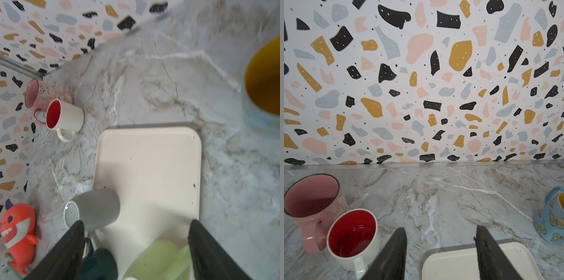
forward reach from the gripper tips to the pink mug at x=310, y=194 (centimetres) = 18
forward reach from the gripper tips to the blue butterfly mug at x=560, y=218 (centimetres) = 20
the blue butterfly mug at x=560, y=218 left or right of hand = right
